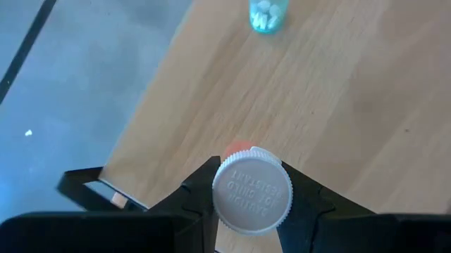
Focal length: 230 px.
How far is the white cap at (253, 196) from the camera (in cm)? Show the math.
True span ≈ 2.6 cm
Edges: (234, 154), (269, 230)
Span in pixels = sqrt((269 - 234)^2 + (230 - 154)^2) = 84 px
Depth = focal length * true span / span in pixels = 230 * 2.6 / 84 = 7.1 cm
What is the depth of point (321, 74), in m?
0.140
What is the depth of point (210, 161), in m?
0.098
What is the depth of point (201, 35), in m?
0.150
